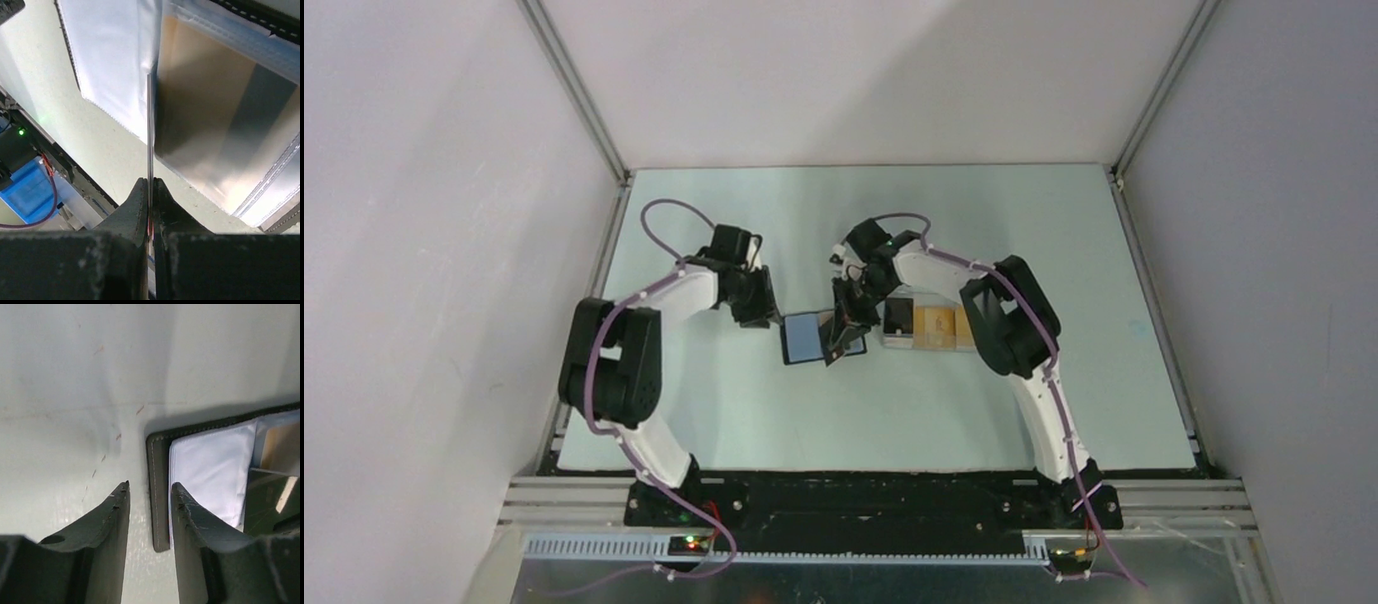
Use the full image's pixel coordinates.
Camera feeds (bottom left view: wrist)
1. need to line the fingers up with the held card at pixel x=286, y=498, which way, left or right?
right
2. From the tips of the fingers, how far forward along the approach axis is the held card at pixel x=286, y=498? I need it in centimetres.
1.8 centimetres
